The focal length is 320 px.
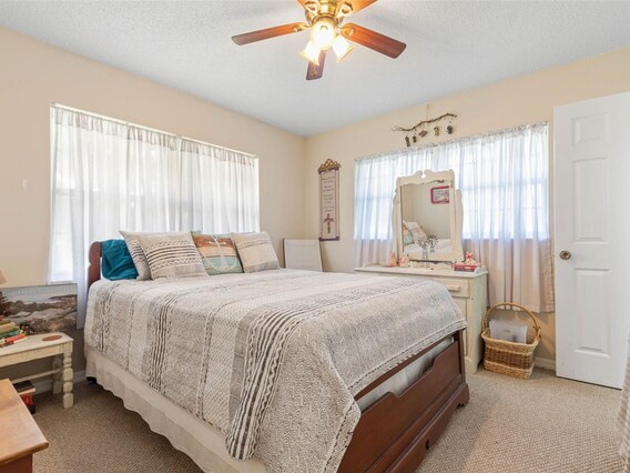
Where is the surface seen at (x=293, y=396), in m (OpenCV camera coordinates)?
(-0.07, 0.52, 1.05)

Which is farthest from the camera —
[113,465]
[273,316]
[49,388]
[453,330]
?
[49,388]

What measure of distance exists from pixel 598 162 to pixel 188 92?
3542 millimetres

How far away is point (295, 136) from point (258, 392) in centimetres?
385

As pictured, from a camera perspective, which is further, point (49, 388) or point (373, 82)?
point (373, 82)

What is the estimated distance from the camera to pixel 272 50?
2452 mm

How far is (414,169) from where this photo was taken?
3.51 m

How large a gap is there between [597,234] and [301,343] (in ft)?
8.28

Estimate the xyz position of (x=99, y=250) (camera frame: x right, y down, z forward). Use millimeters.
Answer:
(-1676, 107, 2540)

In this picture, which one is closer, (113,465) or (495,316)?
(113,465)

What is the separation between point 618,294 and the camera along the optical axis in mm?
2275

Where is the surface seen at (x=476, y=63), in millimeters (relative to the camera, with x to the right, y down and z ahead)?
(1331, -1421, 2645)

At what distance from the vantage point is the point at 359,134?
3.99 m

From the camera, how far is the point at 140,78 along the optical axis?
114 inches

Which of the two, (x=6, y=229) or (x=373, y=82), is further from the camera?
(x=373, y=82)

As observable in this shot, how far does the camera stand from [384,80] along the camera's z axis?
2.93 metres

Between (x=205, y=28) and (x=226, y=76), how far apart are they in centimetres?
63

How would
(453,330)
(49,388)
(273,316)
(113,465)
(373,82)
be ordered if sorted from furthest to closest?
(373,82)
(49,388)
(453,330)
(113,465)
(273,316)

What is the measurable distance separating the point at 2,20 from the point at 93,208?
1313mm

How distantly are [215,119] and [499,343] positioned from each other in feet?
11.3

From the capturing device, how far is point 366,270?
341cm

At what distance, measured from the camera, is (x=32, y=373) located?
2319 millimetres

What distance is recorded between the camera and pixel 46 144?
242 centimetres
